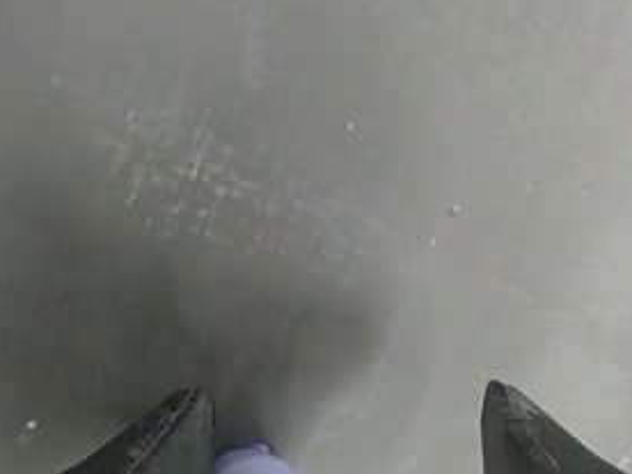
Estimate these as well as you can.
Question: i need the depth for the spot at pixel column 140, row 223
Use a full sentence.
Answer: From the lens, the spot at pixel column 140, row 223 is about 141 millimetres away.

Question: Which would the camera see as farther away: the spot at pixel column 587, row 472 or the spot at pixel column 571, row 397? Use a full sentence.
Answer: Between the spot at pixel column 587, row 472 and the spot at pixel column 571, row 397, the greater distance from the camera belongs to the spot at pixel column 571, row 397.

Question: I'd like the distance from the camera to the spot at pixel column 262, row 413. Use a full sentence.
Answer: The distance from the camera to the spot at pixel column 262, row 413 is 157 millimetres.

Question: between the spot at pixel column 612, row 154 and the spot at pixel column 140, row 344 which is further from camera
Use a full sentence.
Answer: Between the spot at pixel column 612, row 154 and the spot at pixel column 140, row 344, the greater distance from the camera belongs to the spot at pixel column 612, row 154.

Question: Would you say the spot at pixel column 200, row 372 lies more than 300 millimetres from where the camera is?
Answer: No

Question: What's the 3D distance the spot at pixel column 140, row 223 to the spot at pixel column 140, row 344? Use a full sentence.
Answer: Between the spot at pixel column 140, row 223 and the spot at pixel column 140, row 344, the distance is 20 millimetres.

